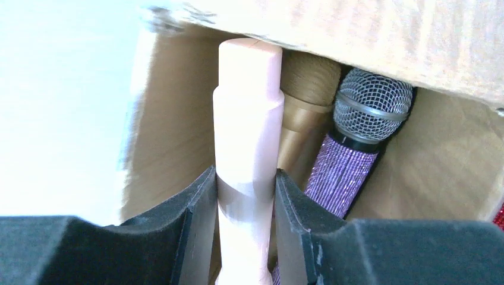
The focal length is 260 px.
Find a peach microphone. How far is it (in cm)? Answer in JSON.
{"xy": [247, 93], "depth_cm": 10.8}
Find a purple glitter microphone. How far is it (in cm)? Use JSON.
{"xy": [373, 96], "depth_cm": 15.7}
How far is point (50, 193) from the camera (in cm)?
38.9
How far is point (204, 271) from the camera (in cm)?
10.5
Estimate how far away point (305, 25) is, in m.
0.10
